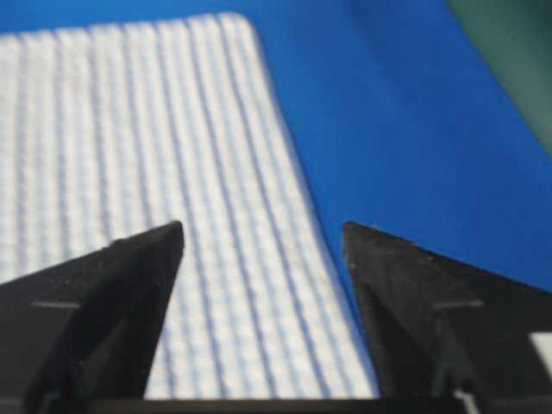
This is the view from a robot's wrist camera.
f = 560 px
<question>Estimate depth: the towel at <165, 198>. (in cm) Just the number.</question>
<answer>37.4</answer>
<question>The surface at <223, 291> — depth (cm)? Just the number.</question>
<answer>34.1</answer>
<question>What's the distance to the surface at <431, 105> from the camera position (cm)? Just the number.</question>
<answer>41.7</answer>
<question>Estimate, in the real 3D scene, the distance from the towel at <165, 198> to the surface at <223, 291>. (in cm) Just the number.</question>
<answer>8.0</answer>
<question>What is the depth value of the surface at <22, 370> (cm)? Just the number.</question>
<answer>7.3</answer>
<question>the depth at the surface at <451, 198> (cm)? Just the number.</question>
<answer>37.2</answer>
<question>closer one? the surface at <375, 292> / the surface at <128, 225></question>
<answer>surface at <375, 292></answer>
